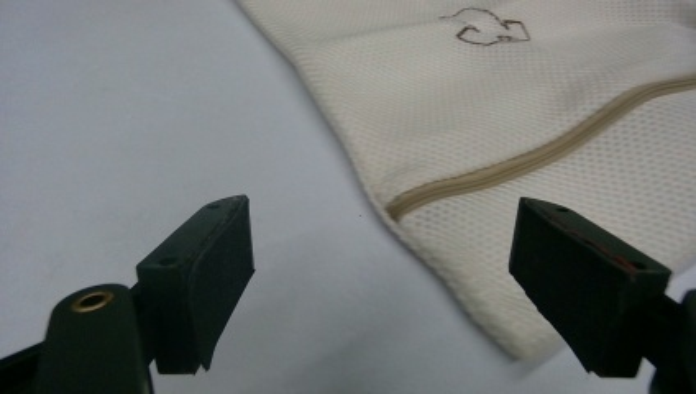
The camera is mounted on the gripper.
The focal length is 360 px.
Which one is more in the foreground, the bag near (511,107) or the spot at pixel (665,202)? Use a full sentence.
The bag near (511,107) and the spot at pixel (665,202) differ in depth, and the closer of them is the spot at pixel (665,202).
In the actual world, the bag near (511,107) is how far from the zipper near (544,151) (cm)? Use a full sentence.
The estimated distance from the zipper near (544,151) to the bag near (511,107) is 4.1 cm.
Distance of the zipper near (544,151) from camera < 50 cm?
yes
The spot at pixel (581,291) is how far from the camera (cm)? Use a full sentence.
The spot at pixel (581,291) is at a depth of 7.4 cm.
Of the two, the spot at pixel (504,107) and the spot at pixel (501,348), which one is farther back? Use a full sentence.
Of the spot at pixel (504,107) and the spot at pixel (501,348), the camera is farther from the spot at pixel (504,107).
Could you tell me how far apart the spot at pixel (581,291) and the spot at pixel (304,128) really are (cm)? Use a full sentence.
The spot at pixel (581,291) and the spot at pixel (304,128) are 16.4 cm apart.
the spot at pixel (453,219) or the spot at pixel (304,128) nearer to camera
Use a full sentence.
The nearer to the camera, of the spot at pixel (453,219) and the spot at pixel (304,128), is the spot at pixel (453,219).
